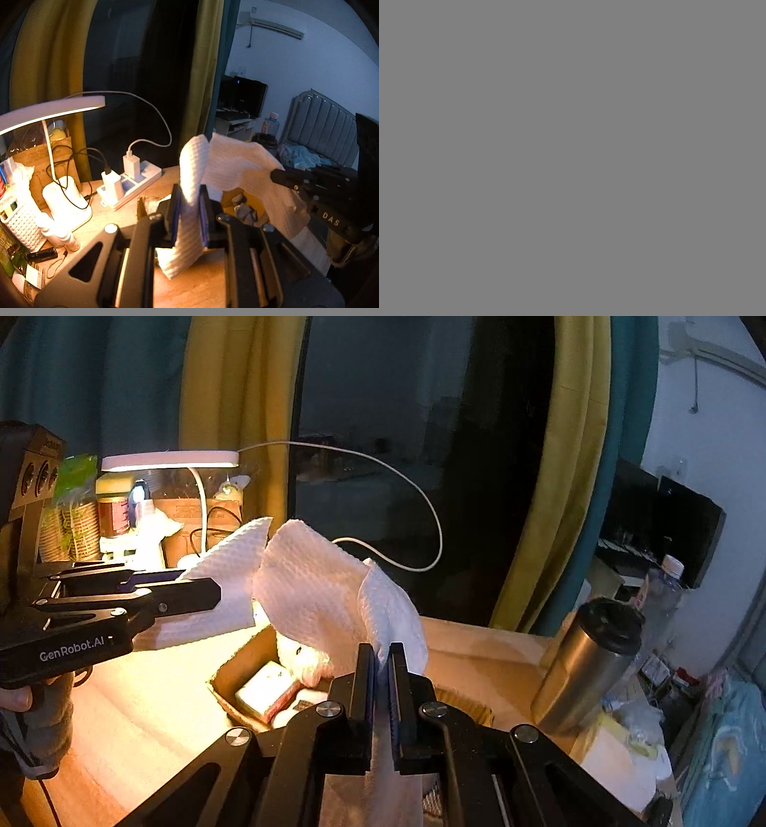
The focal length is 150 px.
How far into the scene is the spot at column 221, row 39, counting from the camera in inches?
29.9

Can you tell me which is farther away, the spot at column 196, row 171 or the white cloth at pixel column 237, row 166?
white cloth at pixel column 237, row 166

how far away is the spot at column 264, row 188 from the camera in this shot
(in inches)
6.2

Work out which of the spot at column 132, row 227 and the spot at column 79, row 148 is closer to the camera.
spot at column 132, row 227

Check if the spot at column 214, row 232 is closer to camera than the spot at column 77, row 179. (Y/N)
Y

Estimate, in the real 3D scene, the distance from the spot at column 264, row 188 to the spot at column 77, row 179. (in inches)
15.6

